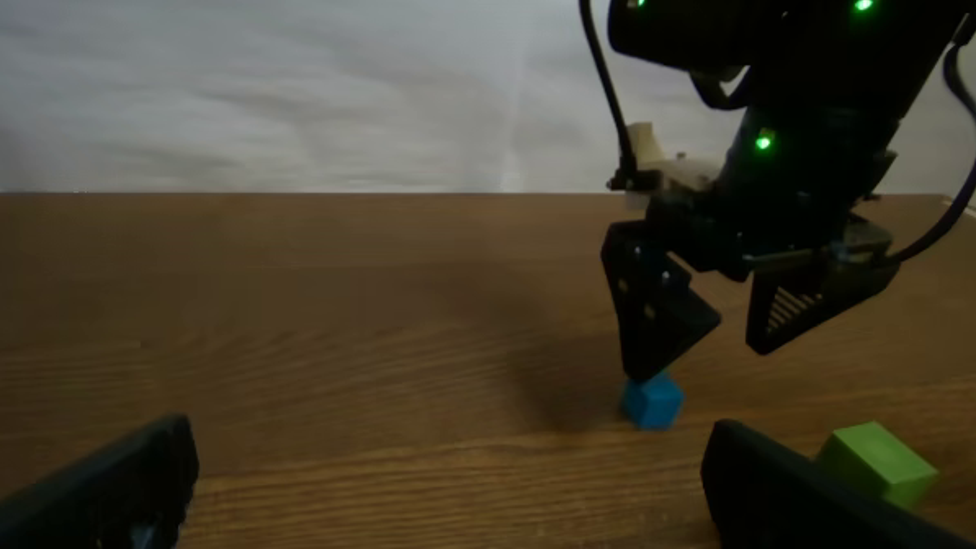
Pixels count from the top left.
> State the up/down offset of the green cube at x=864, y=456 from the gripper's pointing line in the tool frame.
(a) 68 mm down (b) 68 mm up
a
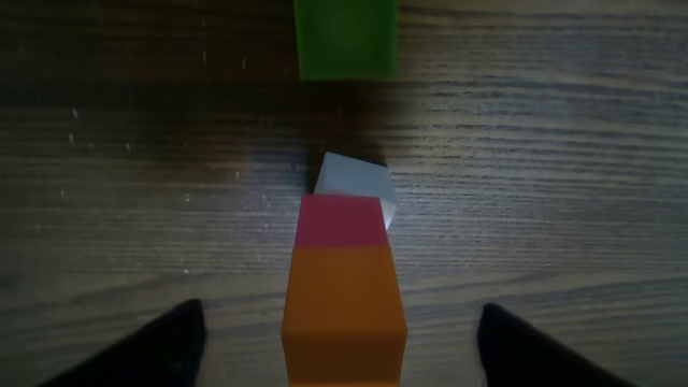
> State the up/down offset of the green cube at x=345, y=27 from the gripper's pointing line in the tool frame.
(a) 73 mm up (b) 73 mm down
a
